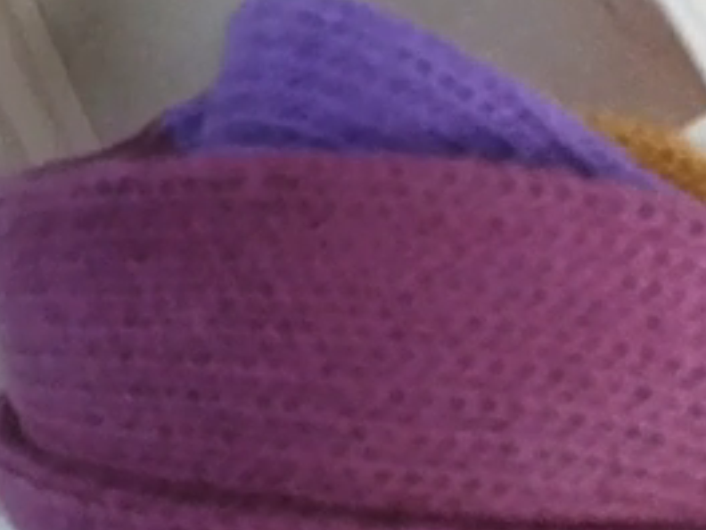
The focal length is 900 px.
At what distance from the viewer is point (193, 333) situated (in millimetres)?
53

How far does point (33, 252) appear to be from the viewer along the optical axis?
0.06 meters

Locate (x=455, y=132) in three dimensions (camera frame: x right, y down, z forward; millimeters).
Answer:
(6, -8, 54)

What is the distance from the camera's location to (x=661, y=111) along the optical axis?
0.337 ft

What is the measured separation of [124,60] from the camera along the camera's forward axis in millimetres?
134

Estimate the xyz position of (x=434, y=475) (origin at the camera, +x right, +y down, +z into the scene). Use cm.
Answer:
(0.4, 1.2, 4.9)

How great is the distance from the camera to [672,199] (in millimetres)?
49

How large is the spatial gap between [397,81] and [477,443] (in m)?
0.02

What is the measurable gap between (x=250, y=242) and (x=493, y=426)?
0.057 ft

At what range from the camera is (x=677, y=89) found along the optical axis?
10.2 centimetres

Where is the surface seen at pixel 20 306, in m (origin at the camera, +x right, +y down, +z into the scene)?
(-0.023, 0.003, 0.059)

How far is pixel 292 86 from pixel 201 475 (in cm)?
2.5

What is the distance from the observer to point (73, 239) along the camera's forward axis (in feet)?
0.18

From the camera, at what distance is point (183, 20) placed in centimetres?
12.8

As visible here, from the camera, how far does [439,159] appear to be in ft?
0.16

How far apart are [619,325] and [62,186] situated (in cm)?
3.6

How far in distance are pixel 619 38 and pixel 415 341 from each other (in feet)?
0.23
